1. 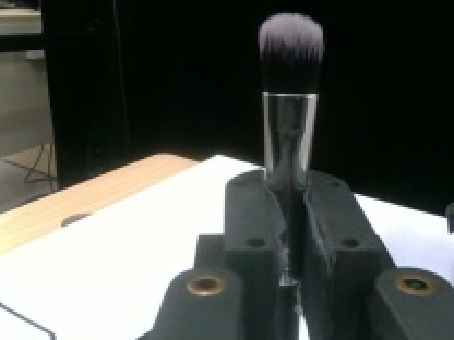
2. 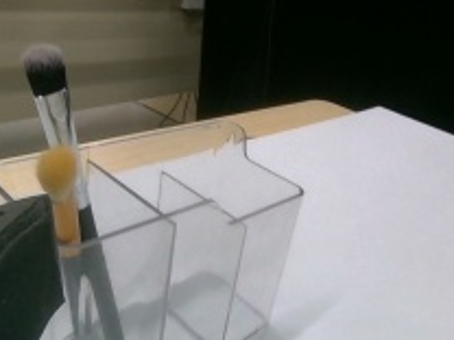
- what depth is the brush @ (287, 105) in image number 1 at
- 9 cm.
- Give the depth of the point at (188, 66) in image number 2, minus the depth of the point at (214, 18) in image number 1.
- 54 cm.
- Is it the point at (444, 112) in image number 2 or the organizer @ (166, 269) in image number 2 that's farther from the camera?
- The point at (444, 112) in image number 2.
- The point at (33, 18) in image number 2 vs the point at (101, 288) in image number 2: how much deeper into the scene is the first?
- 127 cm.
